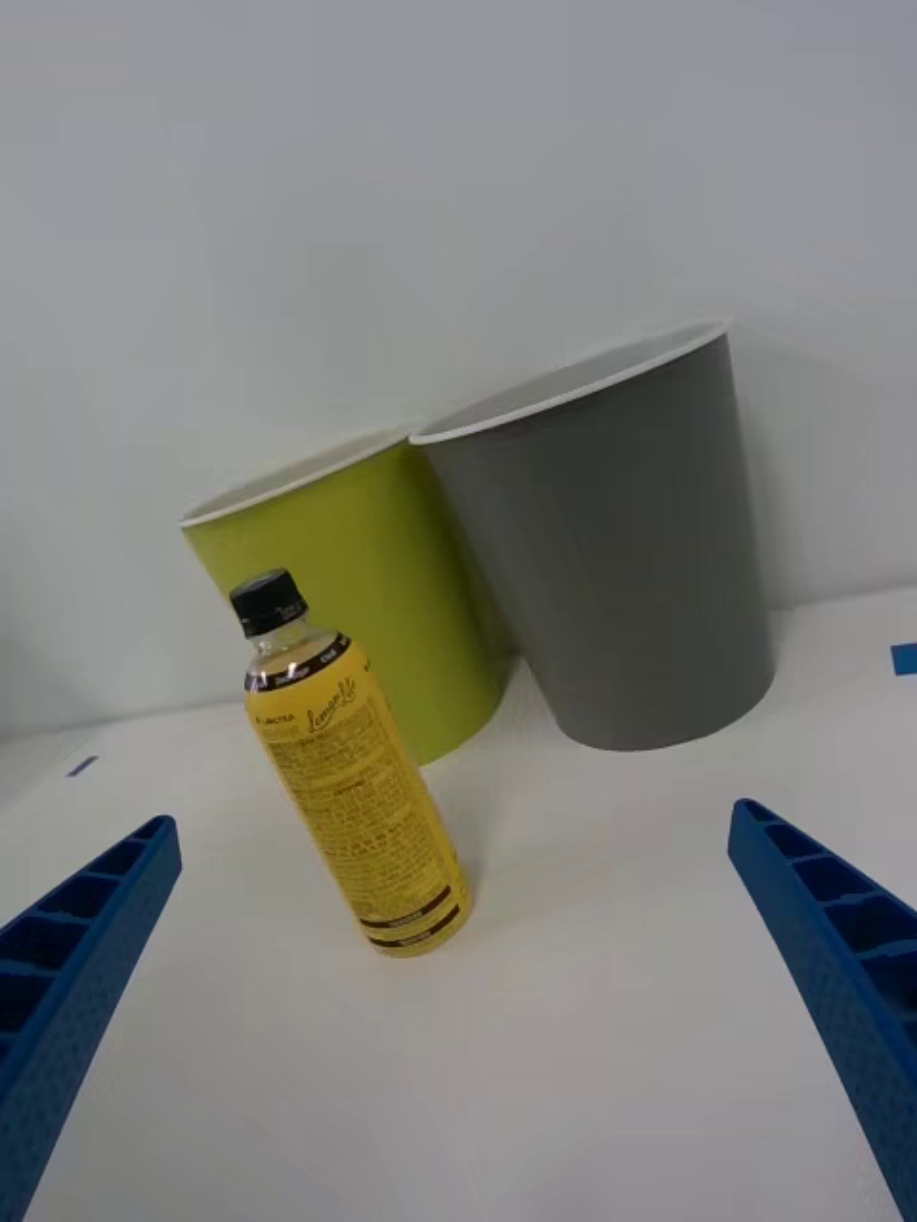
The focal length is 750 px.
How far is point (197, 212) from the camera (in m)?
0.584
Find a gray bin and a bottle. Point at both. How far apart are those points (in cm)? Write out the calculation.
Gray bin: at (619, 531), depth ~ 41.1 cm
Bottle: at (329, 732), depth ~ 34.0 cm
Difference in the image plane ~ 17.7 cm
Depth difference = 41.1 - 34.0 = 7.1 cm
Distance = sqrt(difference in the image plane**2 + depth difference**2) = sqrt(17.7**2 + 7.1**2) = 19.1 cm
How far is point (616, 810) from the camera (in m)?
0.435
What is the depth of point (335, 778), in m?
0.347
